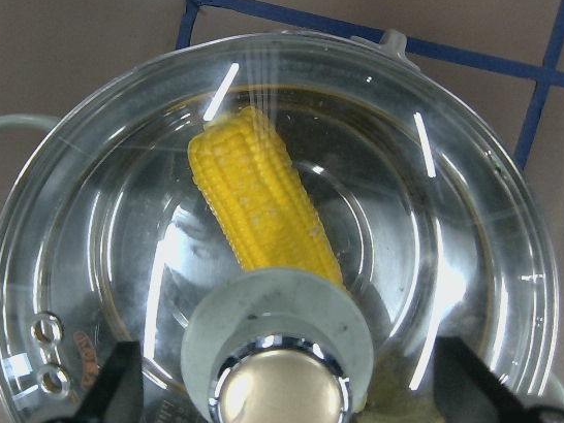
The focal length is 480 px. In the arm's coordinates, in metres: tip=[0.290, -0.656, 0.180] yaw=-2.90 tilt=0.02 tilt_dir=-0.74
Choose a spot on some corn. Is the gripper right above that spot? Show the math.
Corn: pixel (245, 175)
Spot straight below the gripper: (285, 351)
Error right in the image ≈ -0.014 m
Error up in the image ≈ 0.053 m
Image right, in the arm's axes = (cos(yaw), sin(yaw)) = (cos(-2.90), sin(-2.90)) = (-0.971, -0.239)
Image up, in the arm's axes = (-sin(yaw), cos(yaw)) = (0.239, -0.971)
Move = error right × image right + error up × image up = -0.014 × (-0.971, -0.239) + 0.053 × (0.239, -0.971) = (0.026, -0.048) m
Target = tip + move = (0.290, -0.656) + (0.026, -0.048) = (0.316, -0.704) m
Length of the move = √(0.026² + (-0.048)²) = 0.055 m
Lined up (within 0.02 m)? 0.055 ≥ 0.02, so no
